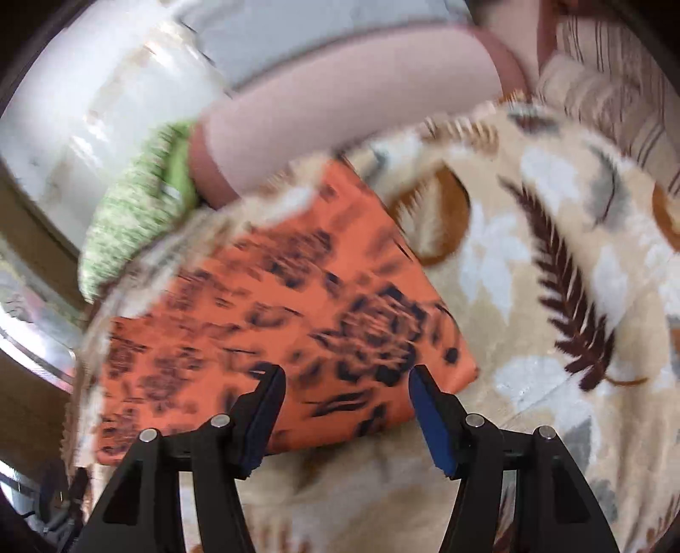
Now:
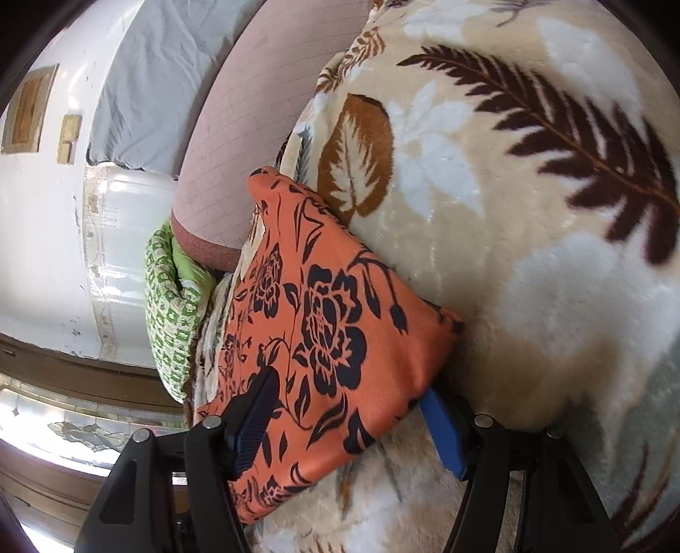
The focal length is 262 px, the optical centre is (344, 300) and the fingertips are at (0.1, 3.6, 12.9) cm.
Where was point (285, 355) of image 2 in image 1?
[296, 328]
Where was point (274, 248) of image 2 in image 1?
[319, 233]
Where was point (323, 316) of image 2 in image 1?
[382, 323]
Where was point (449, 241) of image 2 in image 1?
[479, 324]
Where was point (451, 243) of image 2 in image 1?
[480, 326]
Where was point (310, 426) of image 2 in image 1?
[314, 401]
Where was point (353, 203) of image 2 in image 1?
[411, 248]
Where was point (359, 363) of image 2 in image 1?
[406, 371]
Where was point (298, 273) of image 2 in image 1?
[354, 273]
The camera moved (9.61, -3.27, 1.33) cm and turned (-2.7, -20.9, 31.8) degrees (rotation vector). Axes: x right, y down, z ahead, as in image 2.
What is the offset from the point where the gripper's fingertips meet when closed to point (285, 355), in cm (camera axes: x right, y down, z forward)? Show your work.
In image 1: (296, 328)
Lens distortion: small
With the camera's turn undone = (296, 328) rotated by (2.7, 20.9, -31.8) degrees = (407, 311)
Shift in x = 407 − 285 = 122 px
Pixels from centre = 407 − 344 = 63 px
Depth = (focal length × move right − pixels from centre × move ahead) ÷ shift = (262 × 9.61 − 63 × 1.33) ÷ 122 = (2517.82 − 83.79) ÷ 122 = 2434.03 ÷ 122 = 20.0 cm
Right of the camera ≈ -4.7 cm
Down from the camera ≈ 4.3 cm
From the fingertips = (right, down, depth) − fingertips = (-4.7, 4.3, 20.0) − (0.1, 3.6, 12.9) = (-4.8, 0.7, 7.1) cm
Between the fingers? no
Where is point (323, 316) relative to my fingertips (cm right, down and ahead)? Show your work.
In image 1: (382, 323)
Lens distortion: small
With the camera's turn undone = (382, 323) rotated by (2.7, 20.9, -31.8) degrees = (489, 258)
Shift in x = 489 − 323 = 166 px
Pixels from centre = 489 − 344 = 145 px
Depth = (focal length × move right − pixels from centre × move ahead) ÷ shift = (262 × 9.61 − 145 × 1.33) ÷ 166 = (2517.82 − 192.85) ÷ 166 = 2324.97 ÷ 166 = 14.0 cm
Right of the camera = (x − centre x) × depth ÷ focal length = (323 − 344) × 14.0 ÷ 262 = -1.1 cm
Down from the camera = (y − centre y) × depth ÷ focal length = (316 − 300) × 14.0 ÷ 262 = 0.9 cm
From the fingertips = (right, down, depth) − fingertips = (-1.1, 0.9, 14.0) − (0.1, 3.6, 12.9) = (-1.2, -2.7, 1.1) cm
Between the fingers? no
